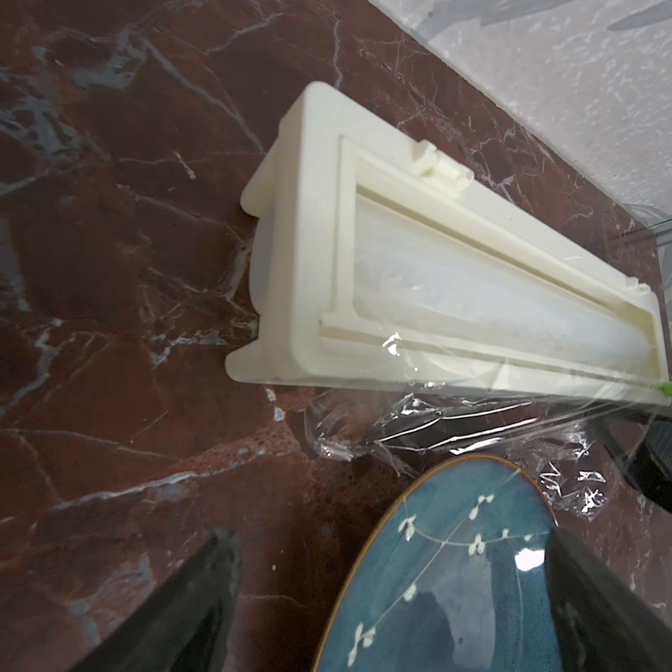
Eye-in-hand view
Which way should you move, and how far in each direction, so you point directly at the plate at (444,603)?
0.030 meters right; 0.136 meters down
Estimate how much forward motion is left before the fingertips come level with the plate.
About 0.064 meters
